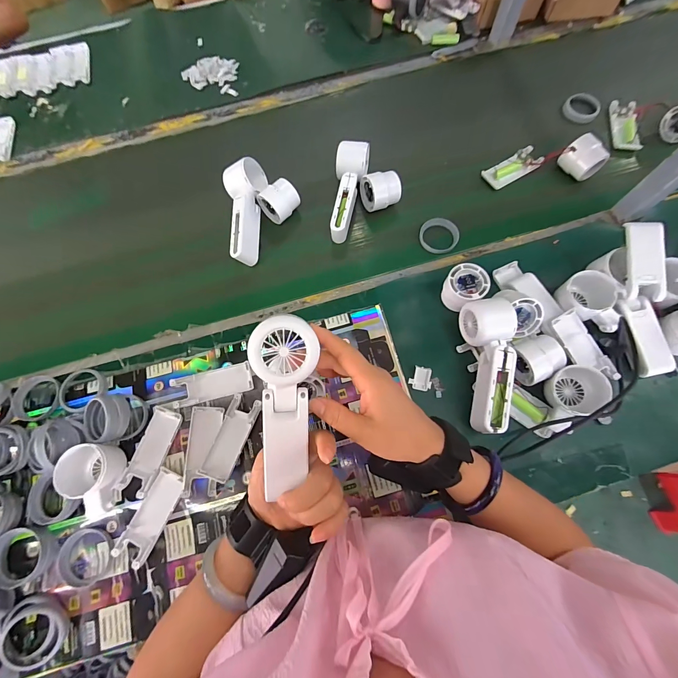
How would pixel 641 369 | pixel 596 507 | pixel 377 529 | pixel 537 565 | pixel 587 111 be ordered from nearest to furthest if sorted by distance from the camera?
pixel 537 565, pixel 377 529, pixel 641 369, pixel 587 111, pixel 596 507

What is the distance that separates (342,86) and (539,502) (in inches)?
29.15

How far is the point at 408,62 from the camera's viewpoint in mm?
641

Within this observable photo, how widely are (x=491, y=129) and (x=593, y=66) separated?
0.273m

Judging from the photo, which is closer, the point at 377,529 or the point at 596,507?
the point at 377,529

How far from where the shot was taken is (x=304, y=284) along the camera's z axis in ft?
1.716

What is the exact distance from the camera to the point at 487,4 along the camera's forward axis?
62.5 cm

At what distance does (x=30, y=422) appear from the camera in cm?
43.3

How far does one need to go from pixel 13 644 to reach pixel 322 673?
411 millimetres

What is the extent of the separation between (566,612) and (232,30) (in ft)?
3.309

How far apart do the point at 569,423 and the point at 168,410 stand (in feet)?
1.638

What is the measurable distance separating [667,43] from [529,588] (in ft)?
3.326

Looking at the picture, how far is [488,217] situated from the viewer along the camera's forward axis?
22.19 inches

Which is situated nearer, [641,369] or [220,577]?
[220,577]

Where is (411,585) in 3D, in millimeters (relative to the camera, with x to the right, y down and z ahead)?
(51, 173, 231)

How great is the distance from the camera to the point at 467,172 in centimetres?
57.3

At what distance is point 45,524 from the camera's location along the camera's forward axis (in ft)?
1.263

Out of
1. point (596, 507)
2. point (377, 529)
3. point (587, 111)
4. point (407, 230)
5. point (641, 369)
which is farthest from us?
point (596, 507)

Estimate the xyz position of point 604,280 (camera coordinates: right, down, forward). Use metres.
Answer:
(0.349, -0.077, 0.433)

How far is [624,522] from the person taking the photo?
3.218ft

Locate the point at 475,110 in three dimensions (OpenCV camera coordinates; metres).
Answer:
(0.243, -0.407, 0.586)

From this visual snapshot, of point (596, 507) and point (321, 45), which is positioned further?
point (596, 507)

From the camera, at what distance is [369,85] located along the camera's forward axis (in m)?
0.622
